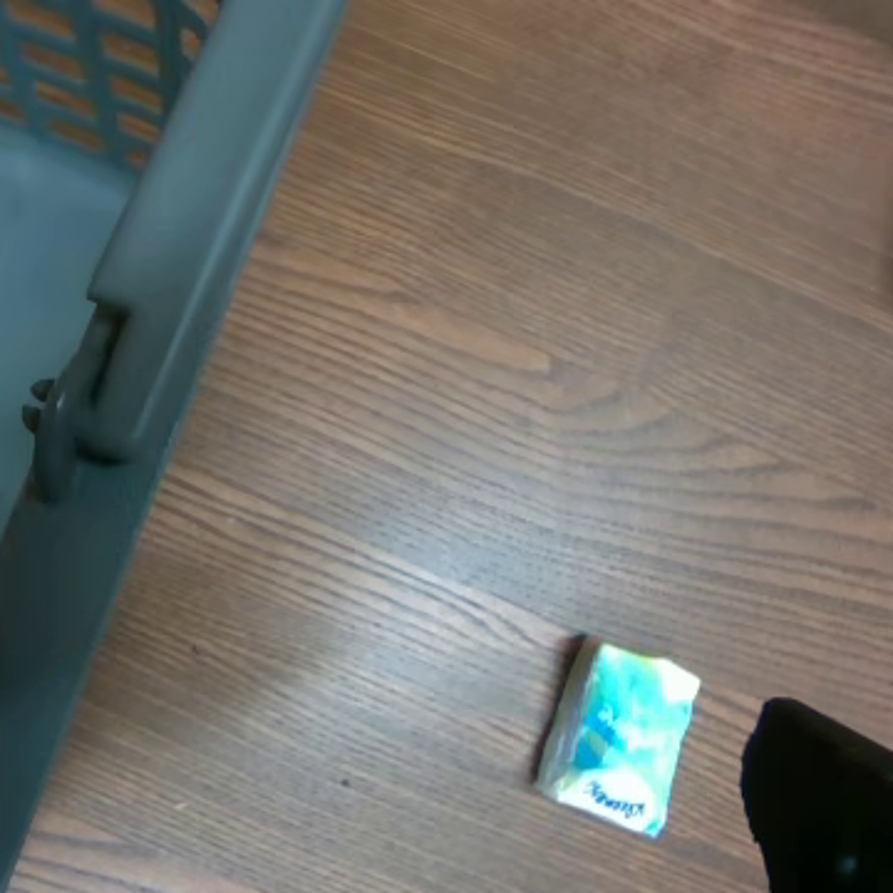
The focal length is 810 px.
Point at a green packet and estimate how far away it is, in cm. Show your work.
Location: (611, 752)
Edge pixels: (595, 813), (644, 657)
Apparent span = √((644 - 595)² + (813 - 657)²) = 164 px
Physical span ≈ 7.1 cm
Depth = focal length · physical span / apparent span = 810 · 7.1 / 164 = 35.1 cm
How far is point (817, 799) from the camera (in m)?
0.081
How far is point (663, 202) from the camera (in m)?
0.425
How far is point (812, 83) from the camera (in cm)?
44.6
